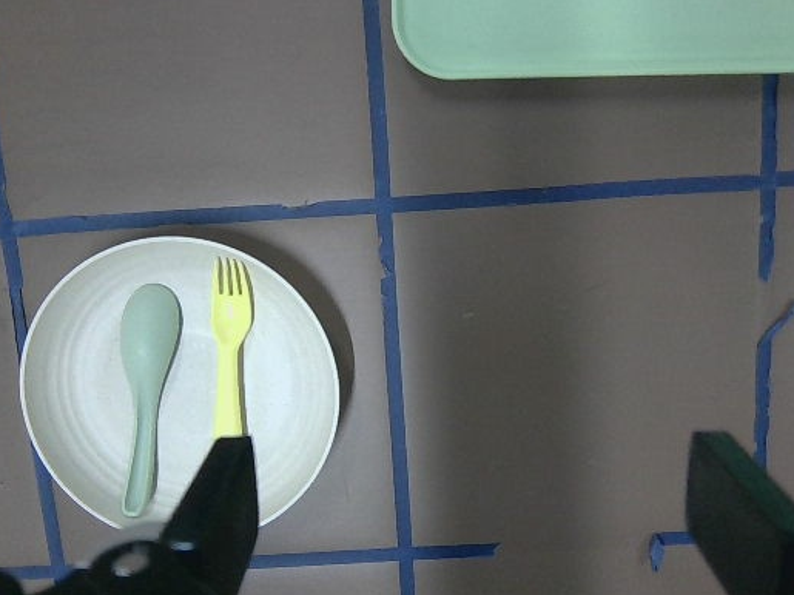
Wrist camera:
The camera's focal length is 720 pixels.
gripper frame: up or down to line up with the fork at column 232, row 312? down
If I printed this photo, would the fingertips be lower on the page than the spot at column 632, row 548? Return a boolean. False
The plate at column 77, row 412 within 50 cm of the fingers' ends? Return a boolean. True
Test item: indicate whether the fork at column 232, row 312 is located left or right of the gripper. left
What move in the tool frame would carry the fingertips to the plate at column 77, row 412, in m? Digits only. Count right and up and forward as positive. -0.239, -0.110, 0.288
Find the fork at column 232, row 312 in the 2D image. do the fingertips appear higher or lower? Lower
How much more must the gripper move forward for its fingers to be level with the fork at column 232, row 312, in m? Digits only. 0.289
